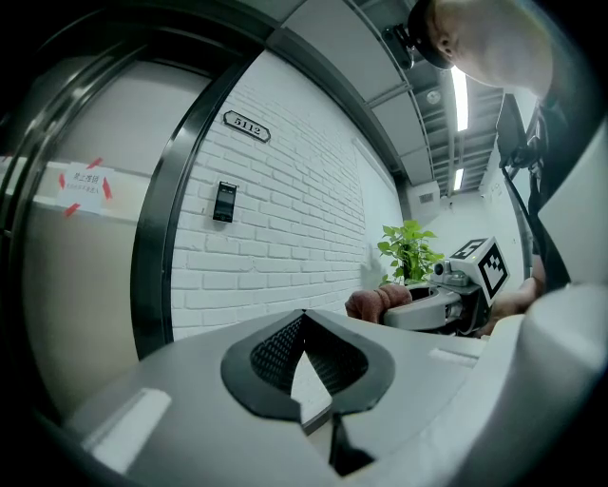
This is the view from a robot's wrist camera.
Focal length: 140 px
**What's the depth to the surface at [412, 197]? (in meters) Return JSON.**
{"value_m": 3.146}

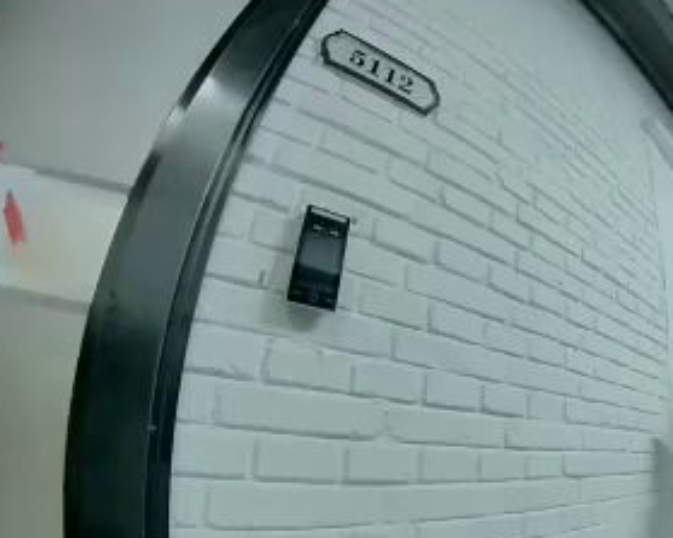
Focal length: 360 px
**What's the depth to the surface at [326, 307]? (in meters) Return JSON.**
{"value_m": 0.549}

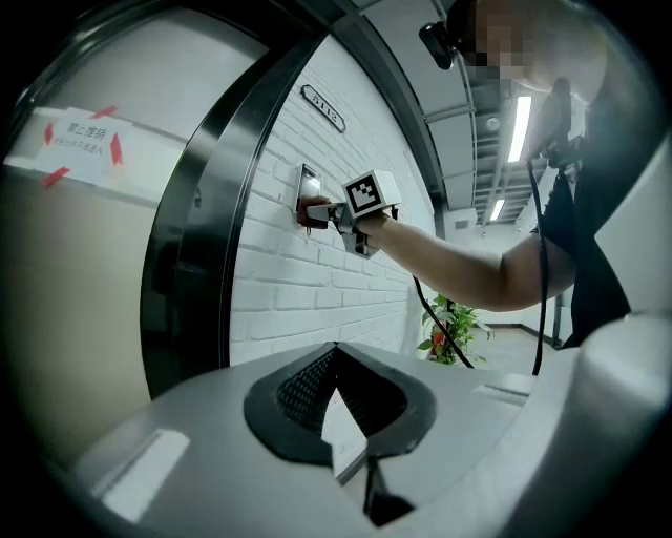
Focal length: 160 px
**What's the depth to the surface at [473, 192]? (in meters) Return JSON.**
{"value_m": 2.552}

